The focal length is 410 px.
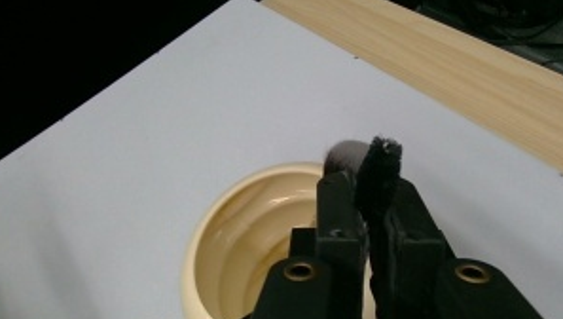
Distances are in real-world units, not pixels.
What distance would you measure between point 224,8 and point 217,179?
0.801 ft

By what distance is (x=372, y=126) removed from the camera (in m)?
0.323

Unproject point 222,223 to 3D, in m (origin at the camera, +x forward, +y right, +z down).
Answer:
(0.208, -0.029, 0.032)

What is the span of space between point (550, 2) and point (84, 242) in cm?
135.5

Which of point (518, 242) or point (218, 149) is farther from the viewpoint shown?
point (218, 149)

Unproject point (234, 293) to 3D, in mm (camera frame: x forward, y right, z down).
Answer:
(217, -25, 71)

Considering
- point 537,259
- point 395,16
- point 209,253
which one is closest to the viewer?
point 209,253

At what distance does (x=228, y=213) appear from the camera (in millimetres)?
209

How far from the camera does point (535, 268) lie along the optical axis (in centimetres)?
22.4

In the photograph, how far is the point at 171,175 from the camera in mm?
362

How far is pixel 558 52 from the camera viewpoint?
3.786ft

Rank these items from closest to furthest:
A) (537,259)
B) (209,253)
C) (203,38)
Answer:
(209,253), (537,259), (203,38)

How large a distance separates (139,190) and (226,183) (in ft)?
0.267

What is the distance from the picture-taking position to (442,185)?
0.274 meters

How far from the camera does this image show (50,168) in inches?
16.48

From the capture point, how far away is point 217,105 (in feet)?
1.300

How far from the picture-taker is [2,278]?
35.5 cm

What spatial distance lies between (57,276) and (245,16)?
31.6cm

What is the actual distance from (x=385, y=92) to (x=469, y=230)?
0.459 ft

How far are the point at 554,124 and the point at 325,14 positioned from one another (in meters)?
0.270

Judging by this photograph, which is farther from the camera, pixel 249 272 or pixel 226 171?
pixel 226 171

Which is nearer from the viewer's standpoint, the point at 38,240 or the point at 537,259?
the point at 537,259

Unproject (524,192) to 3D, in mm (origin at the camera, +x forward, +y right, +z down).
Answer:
(253, 158, 21)
